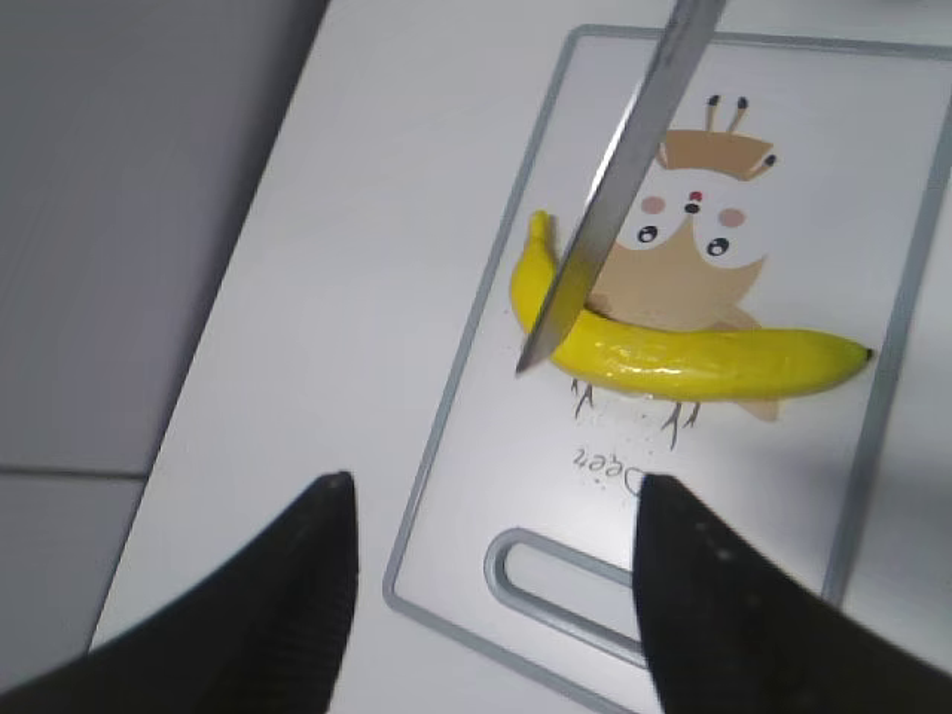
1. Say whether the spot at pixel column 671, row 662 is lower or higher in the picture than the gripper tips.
Lower
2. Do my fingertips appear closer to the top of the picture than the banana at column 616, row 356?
No
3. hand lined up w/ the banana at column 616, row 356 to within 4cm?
No
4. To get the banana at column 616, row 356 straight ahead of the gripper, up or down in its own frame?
Down
